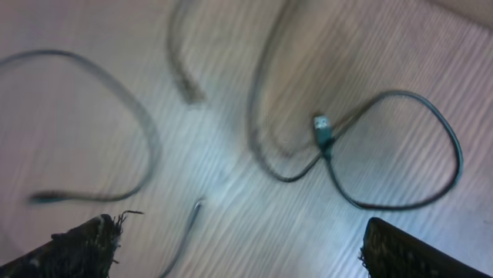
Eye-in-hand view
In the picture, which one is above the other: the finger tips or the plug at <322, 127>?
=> In the picture, the plug at <322, 127> is above the finger tips.
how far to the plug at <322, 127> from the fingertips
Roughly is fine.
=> That's about 20 cm.
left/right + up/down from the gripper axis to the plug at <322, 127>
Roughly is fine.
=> It's 8 cm right and 3 cm down in the gripper's frame.
